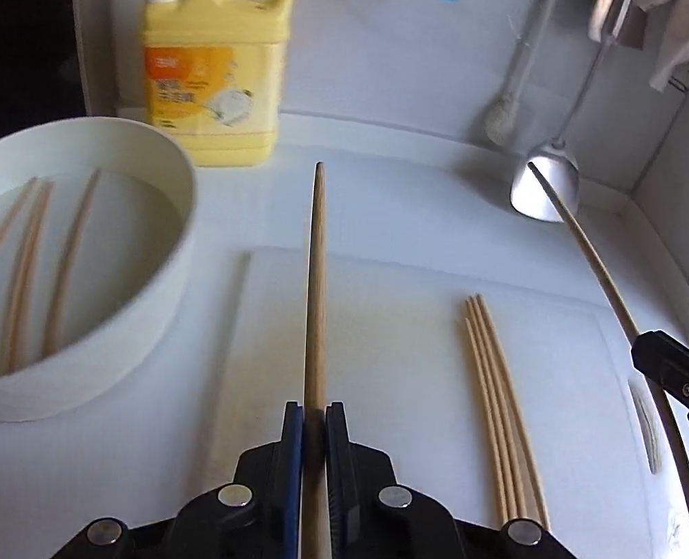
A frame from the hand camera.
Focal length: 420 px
Prompt: How far away does pixel 227,549 sit from the point where this was shot? Tell me briefly.
Response: Measured from the camera, pixel 227,549 is 6.0 centimetres away.

Prompt: Is pixel 288,462 less than 3.9 centimetres from the camera? Return a boolean.
Response: False

Prompt: Depth reading at pixel 209,70? Answer in a sentence.
Response: Seen from the camera, pixel 209,70 lies at a depth of 34.0 centimetres.

Prompt: What distance separates pixel 152,80 from pixel 209,70? Answer in a sentence.
Response: Measured in 3D, the distance from pixel 152,80 to pixel 209,70 is 5.8 centimetres.

